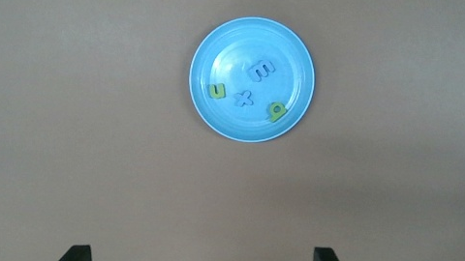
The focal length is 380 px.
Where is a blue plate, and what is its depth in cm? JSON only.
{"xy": [252, 79], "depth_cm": 61.8}
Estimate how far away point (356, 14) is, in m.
0.605
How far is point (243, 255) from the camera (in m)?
0.662
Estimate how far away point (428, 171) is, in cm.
63.0
